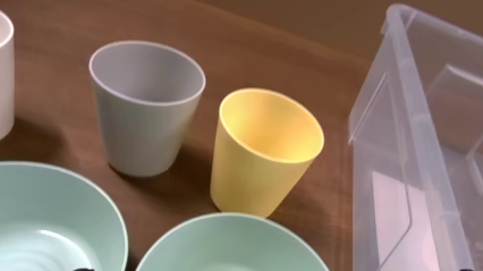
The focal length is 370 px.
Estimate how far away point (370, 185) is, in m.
0.317
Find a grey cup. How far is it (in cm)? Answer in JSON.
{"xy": [149, 81], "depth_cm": 29.3}
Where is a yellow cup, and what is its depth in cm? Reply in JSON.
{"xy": [270, 137], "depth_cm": 30.1}
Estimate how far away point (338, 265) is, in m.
0.292
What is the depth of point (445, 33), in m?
0.398
